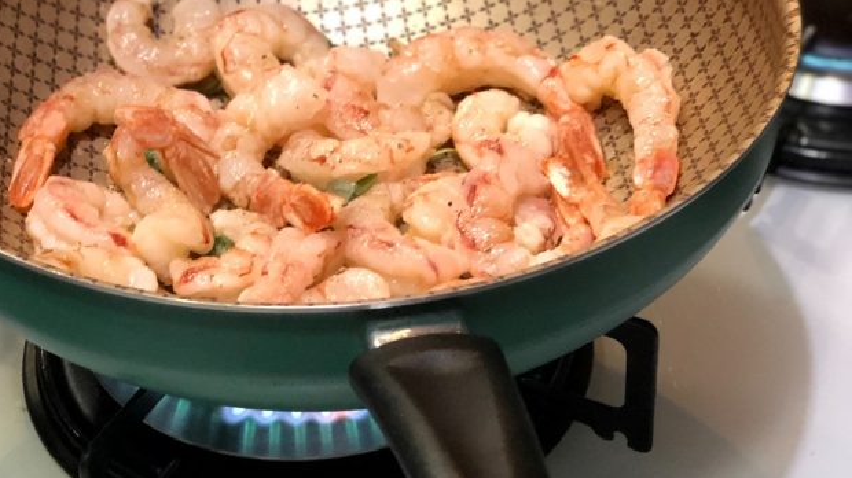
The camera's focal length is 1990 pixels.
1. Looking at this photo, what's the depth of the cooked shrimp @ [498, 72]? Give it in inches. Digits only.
23.8
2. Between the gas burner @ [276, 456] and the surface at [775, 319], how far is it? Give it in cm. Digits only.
15.7
